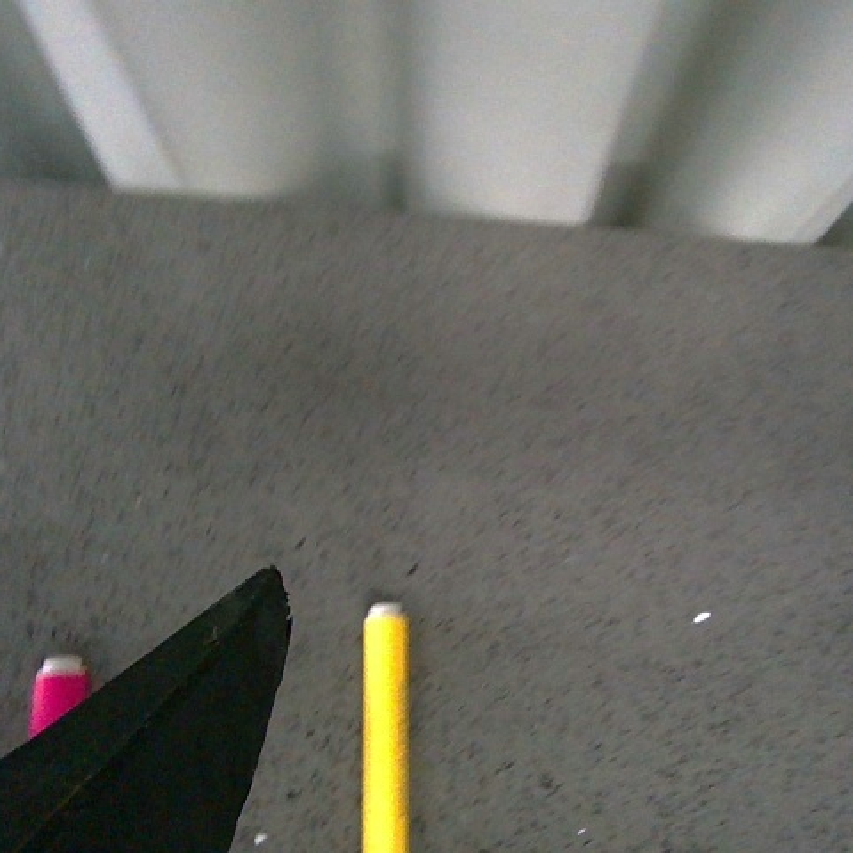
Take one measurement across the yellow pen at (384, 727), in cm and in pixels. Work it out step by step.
True size ~ 1.7 cm
Edge pixels: (363, 727), (407, 727)
Apparent size = 407 - 363 = 44 px
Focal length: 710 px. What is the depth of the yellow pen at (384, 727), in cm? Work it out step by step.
Depth = focal length * true size / apparent size = 710 * 1.7 / 44 = 27.4 cm
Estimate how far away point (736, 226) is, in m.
0.379
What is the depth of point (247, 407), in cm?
32.9
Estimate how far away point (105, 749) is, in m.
0.065
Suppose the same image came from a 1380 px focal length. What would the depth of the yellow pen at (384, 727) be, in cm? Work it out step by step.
Depth = focal length * true size / apparent size = 1380 * 1.7 / 44 = 53.3 cm
